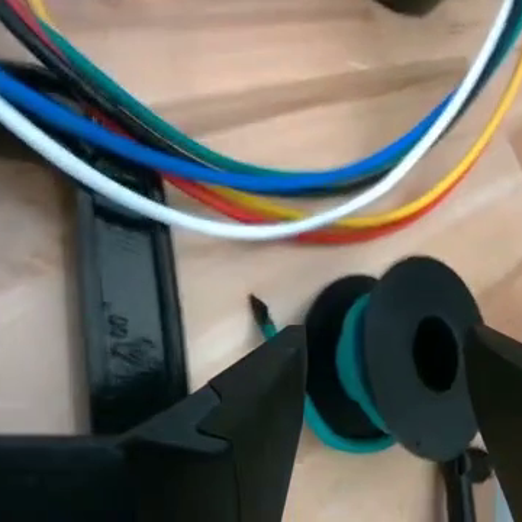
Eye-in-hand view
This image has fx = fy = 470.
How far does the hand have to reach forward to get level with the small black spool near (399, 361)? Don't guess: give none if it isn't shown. 3.3cm
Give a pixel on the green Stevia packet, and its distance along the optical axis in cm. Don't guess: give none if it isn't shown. none
